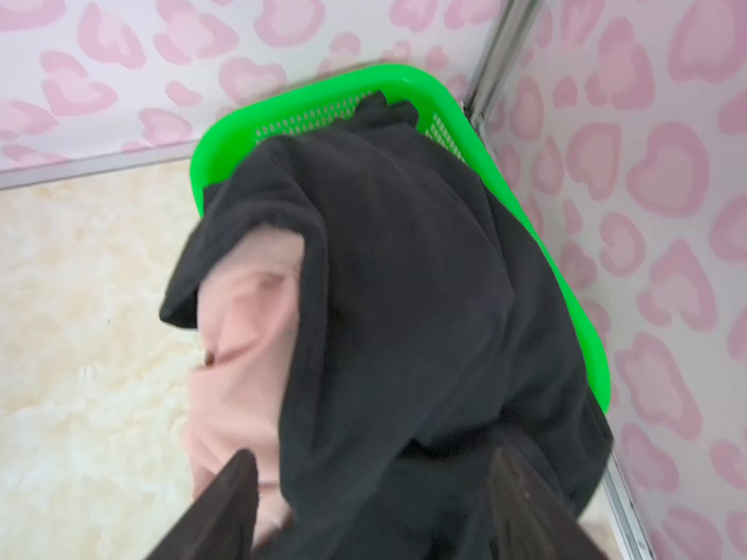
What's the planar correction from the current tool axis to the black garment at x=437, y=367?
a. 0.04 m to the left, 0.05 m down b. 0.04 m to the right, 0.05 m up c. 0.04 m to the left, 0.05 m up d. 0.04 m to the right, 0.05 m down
d. 0.04 m to the right, 0.05 m down
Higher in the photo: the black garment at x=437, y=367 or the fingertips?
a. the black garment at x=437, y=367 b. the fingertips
a. the black garment at x=437, y=367
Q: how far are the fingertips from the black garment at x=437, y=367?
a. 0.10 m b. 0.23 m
a. 0.10 m
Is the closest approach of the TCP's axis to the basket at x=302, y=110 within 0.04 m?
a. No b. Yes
a. No
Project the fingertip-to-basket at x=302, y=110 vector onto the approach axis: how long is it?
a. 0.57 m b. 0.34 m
b. 0.34 m
